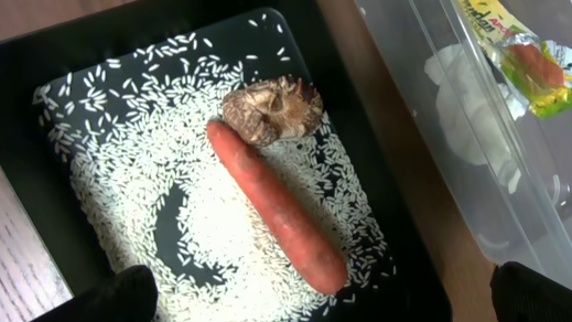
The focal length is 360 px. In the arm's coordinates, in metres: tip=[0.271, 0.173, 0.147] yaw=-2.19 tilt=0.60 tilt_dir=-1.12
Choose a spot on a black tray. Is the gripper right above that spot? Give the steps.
Black tray: at (14, 122)
Where the gripper would land: (251, 219)
Offset right in the picture ≈ -0.130 m
Offset up in the picture ≈ 0.056 m
Picture right, in the arm's axes = (cos(yaw), sin(yaw)) = (cos(-2.19), sin(-2.19)) = (-0.580, -0.814)
Picture up, in the arm's axes = (-sin(yaw), cos(yaw)) = (0.814, -0.580)
Move = offset right × picture right + offset up × picture up = -0.130 × (-0.580, -0.814) + 0.056 × (0.814, -0.580) = (0.121, 0.073) m
New position = tip + move = (0.271, 0.173) + (0.121, 0.073) = (0.392, 0.246) m
Length of the move = √(0.121² + 0.073²) = 0.141 m
Lined up (within 0.02 m)? 0.141 ≥ 0.02, so no
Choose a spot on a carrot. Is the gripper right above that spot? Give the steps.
Carrot: at (277, 208)
Where the gripper would land: (251, 219)
Offset right in the picture ≈ 0.012 m
Offset up in the picture ≈ 0.009 m
Picture right, in the arm's axes = (cos(yaw), sin(yaw)) = (cos(-2.19), sin(-2.19)) = (-0.580, -0.814)
Picture up, in the arm's axes = (-sin(yaw), cos(yaw)) = (0.814, -0.580)
Move = offset right × picture right + offset up × picture up = 0.012 × (-0.580, -0.814) + 0.009 × (0.814, -0.580) = (0.000, -0.015) m
New position = tip + move = (0.271, 0.173) + (0.000, -0.015) = (0.271, 0.158) m
Length of the move = √(0.000² + (-0.015)²) = 0.015 m
Lined up (within 0.02 m)? 0.015 < 0.02, so yes
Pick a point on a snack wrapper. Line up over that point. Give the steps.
Snack wrapper: at (520, 52)
Where the gripper would land: (251, 219)
Offset right in the picture ≈ 0.170 m
Offset up in the picture ≈ 0.115 m
Picture right, in the arm's axes = (cos(yaw), sin(yaw)) = (cos(-2.19), sin(-2.19)) = (-0.580, -0.814)
Picture up, in the arm's axes = (-sin(yaw), cos(yaw)) = (0.814, -0.580)
Move = offset right × picture right + offset up × picture up = 0.170 × (-0.580, -0.814) + 0.115 × (0.814, -0.580) = (-0.005, -0.205) m
New position = tip + move = (0.271, 0.173) + (-0.005, -0.205) = (0.266, -0.032) m
Length of the move = √((-0.005)² + (-0.205)²) = 0.205 m
Lined up before the move (within 0.02 m)? 0.205 ≥ 0.02, so no
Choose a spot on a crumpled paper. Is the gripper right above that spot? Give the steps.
Crumpled paper: at (466, 113)
Where the gripper would land: (251, 219)
Offset right in the picture ≈ 0.115 m
Offset up in the picture ≈ 0.067 m
Picture right, in the arm's axes = (cos(yaw), sin(yaw)) = (cos(-2.19), sin(-2.19)) = (-0.580, -0.814)
Picture up, in the arm's axes = (-sin(yaw), cos(yaw)) = (0.814, -0.580)
Move = offset right × picture right + offset up × picture up = 0.115 × (-0.580, -0.814) + 0.067 × (0.814, -0.580) = (-0.012, -0.132) m
New position = tip + move = (0.271, 0.173) + (-0.012, -0.132) = (0.259, 0.041) m
Length of the move = √((-0.012)² + (-0.132)²) = 0.133 m
Lined up (within 0.02 m)? 0.133 ≥ 0.02, so no
